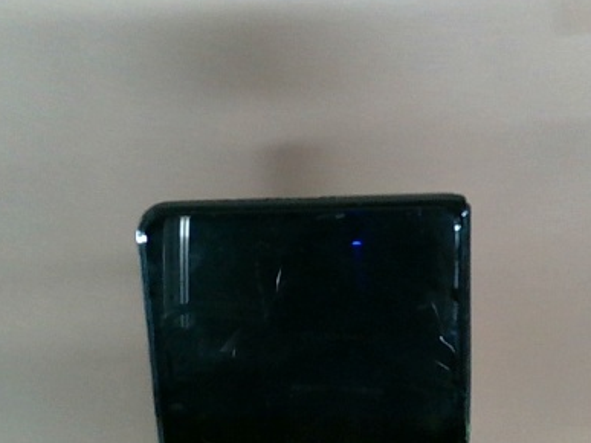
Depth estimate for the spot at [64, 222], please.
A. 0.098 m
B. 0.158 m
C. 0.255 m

C

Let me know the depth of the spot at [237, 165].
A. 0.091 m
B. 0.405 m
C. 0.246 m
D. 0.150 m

C

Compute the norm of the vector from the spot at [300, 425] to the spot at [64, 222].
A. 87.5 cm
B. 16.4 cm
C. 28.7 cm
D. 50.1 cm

B

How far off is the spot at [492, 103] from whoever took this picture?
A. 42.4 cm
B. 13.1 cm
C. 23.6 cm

C

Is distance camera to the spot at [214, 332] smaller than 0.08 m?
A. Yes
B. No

B

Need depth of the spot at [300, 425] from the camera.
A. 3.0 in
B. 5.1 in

B

